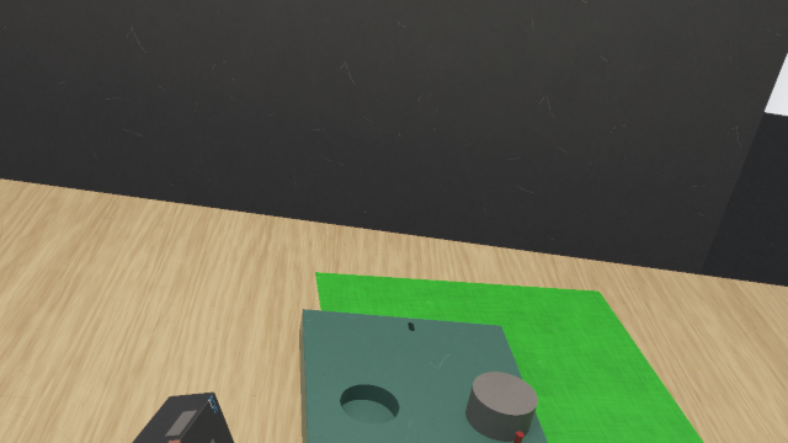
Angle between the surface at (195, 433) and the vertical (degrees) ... 27
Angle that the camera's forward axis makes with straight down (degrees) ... 64
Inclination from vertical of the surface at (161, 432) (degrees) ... 64
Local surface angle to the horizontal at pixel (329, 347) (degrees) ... 0
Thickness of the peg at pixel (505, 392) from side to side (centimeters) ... 5
